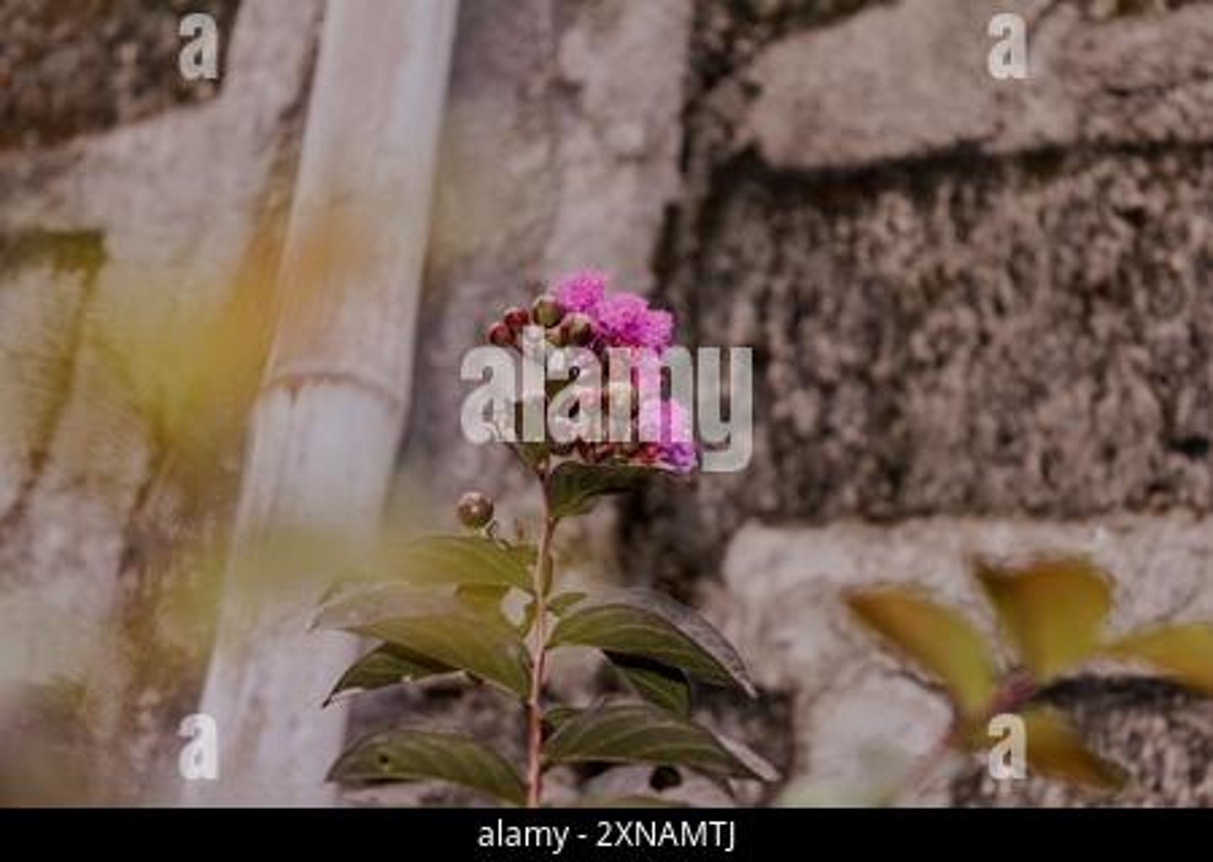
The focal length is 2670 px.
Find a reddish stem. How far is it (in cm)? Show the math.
Location: (537, 664)
Edge pixels: (532, 806), (545, 480)
Size in pixels = √((545 − 532)² + (806 − 480)²) = 326 px
Real size ≈ 7.8 cm
Depth = focal length × real size ÷ size in pixels = 2670 × 7.8 ÷ 326 = 63.9 cm
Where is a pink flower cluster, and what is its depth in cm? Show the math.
Location: (648, 346)
Edge pixels: (591, 273), (691, 470)
Size in pixels = √((691 − 591)² + (470 − 273)²) = 221 px
Real size ≈ 5.5 cm
Depth = focal length × real size ÷ size in pixels = 2670 × 5.5 ÷ 221 = 66.4 cm
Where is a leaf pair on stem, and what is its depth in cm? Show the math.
Location: (513, 658)
Edge pixels: (319, 620), (750, 690)
Size in pixels = √((750 − 319)² + (690 − 620)²) = 437 px
Real size ≈ 10.3 cm
Depth = focal length × real size ÷ size in pixels = 2670 × 10.3 ÷ 437 = 62.9 cm
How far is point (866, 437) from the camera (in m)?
0.768
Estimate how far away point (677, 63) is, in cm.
82.3
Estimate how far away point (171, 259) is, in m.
0.872
